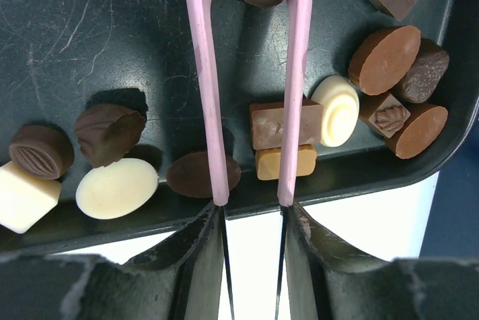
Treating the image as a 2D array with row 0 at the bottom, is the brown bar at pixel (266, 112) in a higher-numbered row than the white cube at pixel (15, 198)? Yes
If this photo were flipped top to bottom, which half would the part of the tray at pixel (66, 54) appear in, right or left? Left
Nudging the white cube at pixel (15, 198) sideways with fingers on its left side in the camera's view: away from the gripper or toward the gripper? Toward the gripper
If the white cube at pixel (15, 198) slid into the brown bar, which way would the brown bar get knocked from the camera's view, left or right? Right
